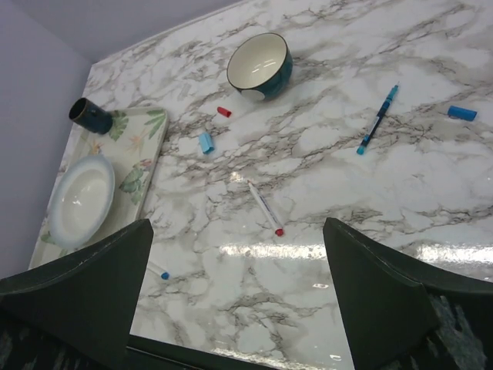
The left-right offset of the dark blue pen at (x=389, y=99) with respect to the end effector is 21 centimetres right.
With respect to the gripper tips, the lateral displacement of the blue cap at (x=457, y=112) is 28 centimetres right.
